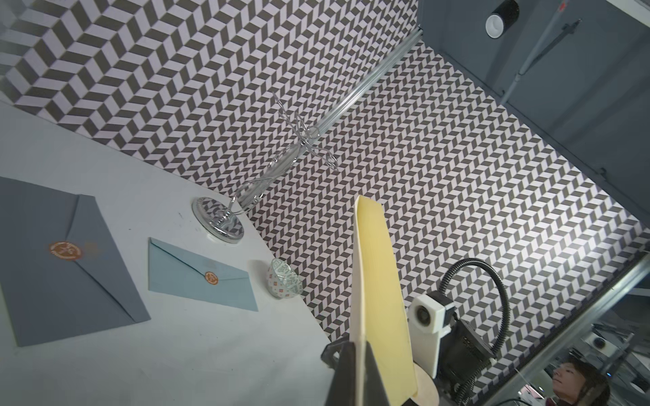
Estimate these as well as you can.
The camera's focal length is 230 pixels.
How long would the envelope located at (188, 275) be if I held it up to a ruler?
=> ~212 mm
